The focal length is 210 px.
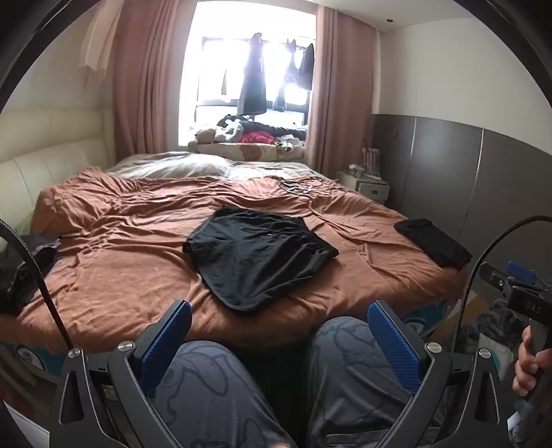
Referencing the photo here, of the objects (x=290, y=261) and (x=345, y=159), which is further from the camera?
(x=345, y=159)

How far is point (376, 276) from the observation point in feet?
1.583

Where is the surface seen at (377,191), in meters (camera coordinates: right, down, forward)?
(0.918, -0.442, 1.779)

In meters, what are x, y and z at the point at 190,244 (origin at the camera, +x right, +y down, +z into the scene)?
(-0.208, 0.014, 0.475)

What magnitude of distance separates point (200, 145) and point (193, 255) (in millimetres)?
1582

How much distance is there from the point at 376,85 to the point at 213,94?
6.204ft

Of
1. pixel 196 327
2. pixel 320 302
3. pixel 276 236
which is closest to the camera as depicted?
pixel 196 327

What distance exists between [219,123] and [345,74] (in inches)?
59.24

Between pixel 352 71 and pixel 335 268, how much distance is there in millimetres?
2129

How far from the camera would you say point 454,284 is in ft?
1.721

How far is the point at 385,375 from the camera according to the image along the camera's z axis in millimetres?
231

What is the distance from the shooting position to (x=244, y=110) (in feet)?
6.278

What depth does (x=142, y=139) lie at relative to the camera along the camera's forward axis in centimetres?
141.8

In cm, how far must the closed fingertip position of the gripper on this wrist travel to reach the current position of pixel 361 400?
23.5

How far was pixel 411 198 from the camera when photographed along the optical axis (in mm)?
1614

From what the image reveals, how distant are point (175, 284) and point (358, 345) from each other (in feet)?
1.211

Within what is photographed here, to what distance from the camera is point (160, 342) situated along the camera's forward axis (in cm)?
7.5

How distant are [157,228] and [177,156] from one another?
1044 mm

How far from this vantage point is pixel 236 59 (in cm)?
166.3

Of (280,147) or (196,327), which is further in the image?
(280,147)

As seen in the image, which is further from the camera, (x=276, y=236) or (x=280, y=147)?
(x=280, y=147)

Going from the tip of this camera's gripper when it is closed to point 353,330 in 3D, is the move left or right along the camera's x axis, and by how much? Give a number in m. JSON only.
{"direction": "right", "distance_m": 0.128}

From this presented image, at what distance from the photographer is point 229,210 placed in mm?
779

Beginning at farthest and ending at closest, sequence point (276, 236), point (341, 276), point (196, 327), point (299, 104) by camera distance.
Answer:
point (299, 104)
point (276, 236)
point (341, 276)
point (196, 327)

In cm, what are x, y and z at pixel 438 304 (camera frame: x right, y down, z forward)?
(53.4, 21.7, 53.2)

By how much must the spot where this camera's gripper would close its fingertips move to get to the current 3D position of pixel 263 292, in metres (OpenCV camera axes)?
(-0.027, 0.062, 0.248)

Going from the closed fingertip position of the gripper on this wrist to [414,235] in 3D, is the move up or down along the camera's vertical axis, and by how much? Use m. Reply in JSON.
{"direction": "up", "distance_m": 0.047}
